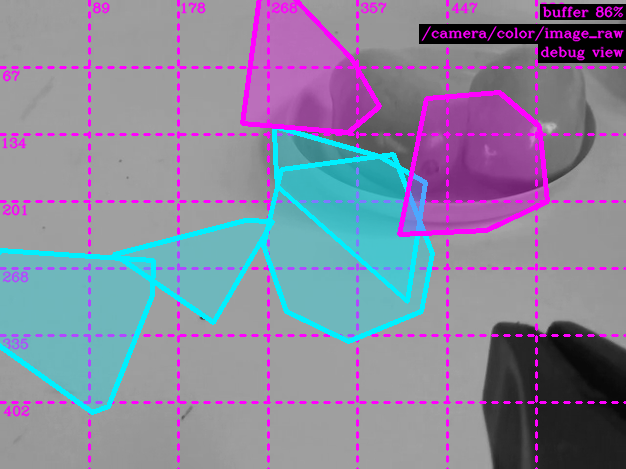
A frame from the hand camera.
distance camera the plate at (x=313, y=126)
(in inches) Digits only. 15.1
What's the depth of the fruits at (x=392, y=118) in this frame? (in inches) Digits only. 11.8
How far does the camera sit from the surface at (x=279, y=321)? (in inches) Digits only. 11.0
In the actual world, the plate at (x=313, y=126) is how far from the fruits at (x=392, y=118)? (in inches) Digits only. 3.6
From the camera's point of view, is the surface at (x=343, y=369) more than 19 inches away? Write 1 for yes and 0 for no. 0
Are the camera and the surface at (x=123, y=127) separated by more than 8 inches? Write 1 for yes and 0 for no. 1
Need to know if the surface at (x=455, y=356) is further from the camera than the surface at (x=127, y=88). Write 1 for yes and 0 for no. 0
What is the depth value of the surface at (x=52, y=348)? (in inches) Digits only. 11.0
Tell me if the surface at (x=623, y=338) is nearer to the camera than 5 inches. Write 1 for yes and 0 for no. 0
